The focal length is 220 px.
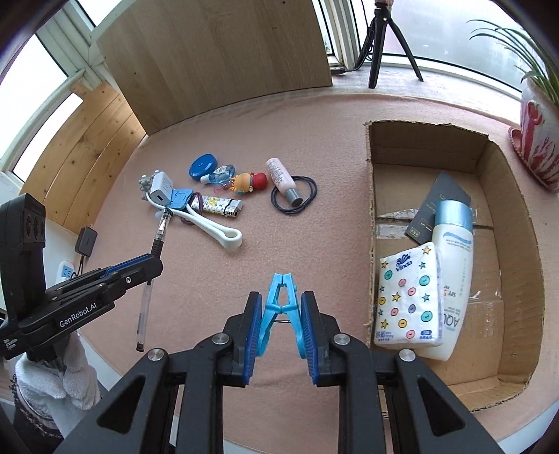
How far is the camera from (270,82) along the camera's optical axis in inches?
14.12

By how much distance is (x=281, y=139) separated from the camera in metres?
0.301

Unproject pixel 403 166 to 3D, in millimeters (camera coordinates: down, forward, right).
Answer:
(-91, 216, 146)

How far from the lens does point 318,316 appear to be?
0.091 m

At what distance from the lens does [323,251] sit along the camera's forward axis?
0.212m

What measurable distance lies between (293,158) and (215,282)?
0.188m

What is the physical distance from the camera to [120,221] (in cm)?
36.4

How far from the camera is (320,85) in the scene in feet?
1.129

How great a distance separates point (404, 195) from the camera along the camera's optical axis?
20.3 cm

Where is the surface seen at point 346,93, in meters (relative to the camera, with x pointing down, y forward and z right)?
(-0.279, 0.318, 0.122)

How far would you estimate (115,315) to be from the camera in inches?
10.53

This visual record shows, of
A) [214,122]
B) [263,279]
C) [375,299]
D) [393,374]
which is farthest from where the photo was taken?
[214,122]

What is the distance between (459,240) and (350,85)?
0.364 meters

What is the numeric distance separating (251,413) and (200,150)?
0.414 meters

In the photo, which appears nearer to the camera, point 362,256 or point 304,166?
point 362,256

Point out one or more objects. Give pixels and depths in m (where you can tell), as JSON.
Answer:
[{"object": "lotion bottle", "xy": [454, 251], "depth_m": 0.135}, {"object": "open cardboard box", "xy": [375, 244]}, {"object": "blue clothes peg", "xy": [281, 297]}]

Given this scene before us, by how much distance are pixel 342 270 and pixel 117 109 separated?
2.498 feet

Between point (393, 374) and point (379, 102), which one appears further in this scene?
point (379, 102)
